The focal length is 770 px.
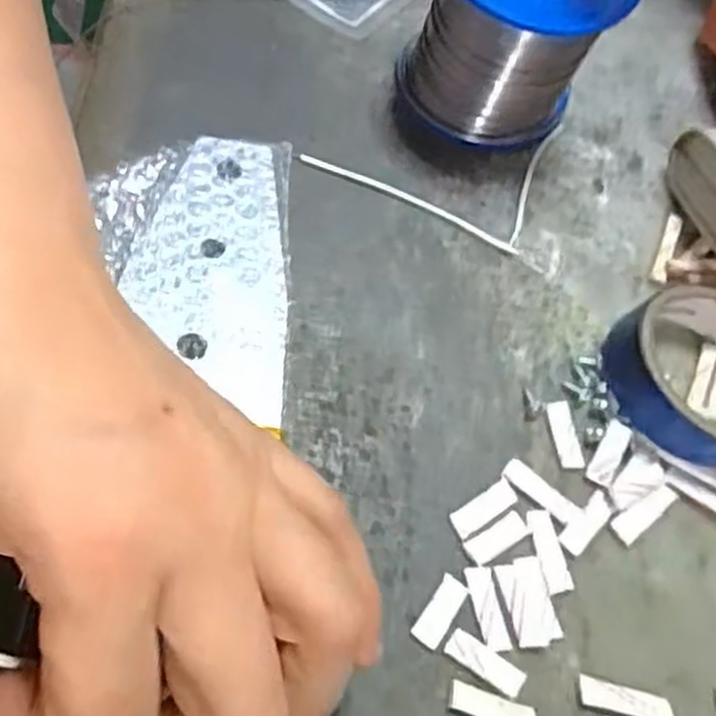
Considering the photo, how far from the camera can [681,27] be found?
1.154 feet

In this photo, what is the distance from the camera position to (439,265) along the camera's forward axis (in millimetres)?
281

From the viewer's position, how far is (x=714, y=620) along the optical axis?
0.25 meters

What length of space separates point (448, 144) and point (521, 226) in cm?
4.2

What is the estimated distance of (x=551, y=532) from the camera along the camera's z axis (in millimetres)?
250

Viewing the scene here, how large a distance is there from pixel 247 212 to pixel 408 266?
0.199ft

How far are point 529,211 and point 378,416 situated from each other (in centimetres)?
10.2

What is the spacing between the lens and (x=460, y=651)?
0.23 meters

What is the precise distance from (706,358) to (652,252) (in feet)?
0.14

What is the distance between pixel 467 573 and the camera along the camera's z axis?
9.40 inches

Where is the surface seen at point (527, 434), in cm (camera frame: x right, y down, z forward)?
(4.8, 2.0, 26.2)

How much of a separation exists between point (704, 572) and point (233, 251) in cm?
16.3

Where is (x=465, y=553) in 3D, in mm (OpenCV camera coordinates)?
(26, 52, 242)

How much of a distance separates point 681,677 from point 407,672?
0.239 feet

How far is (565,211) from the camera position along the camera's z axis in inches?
11.86

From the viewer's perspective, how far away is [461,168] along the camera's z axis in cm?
30.0

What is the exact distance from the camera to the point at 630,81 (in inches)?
13.09

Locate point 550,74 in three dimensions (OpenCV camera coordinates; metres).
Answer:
(0.064, -0.101, 0.277)
